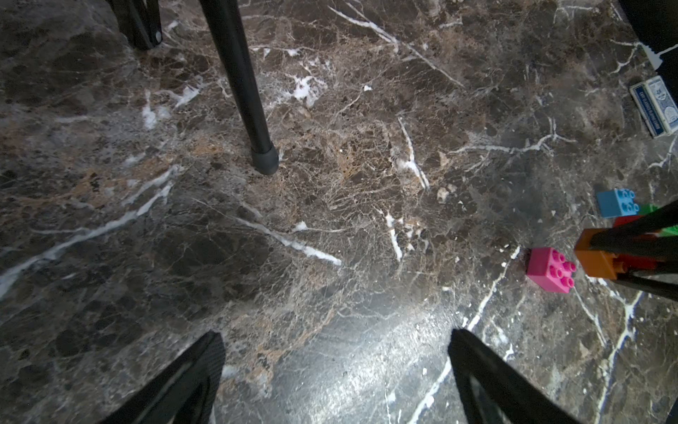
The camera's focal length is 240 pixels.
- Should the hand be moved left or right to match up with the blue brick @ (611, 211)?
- Right.
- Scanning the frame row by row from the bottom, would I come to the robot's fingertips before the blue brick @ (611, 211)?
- Yes.
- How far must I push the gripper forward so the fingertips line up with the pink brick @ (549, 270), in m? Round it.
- 0.12 meters.
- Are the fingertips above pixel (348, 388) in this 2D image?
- Yes.
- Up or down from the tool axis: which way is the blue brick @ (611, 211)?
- Down.
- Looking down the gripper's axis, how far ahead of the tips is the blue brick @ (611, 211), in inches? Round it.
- 8 inches.
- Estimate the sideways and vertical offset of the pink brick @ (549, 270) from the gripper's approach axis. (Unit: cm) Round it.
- Right 21 centimeters, then down 7 centimeters.
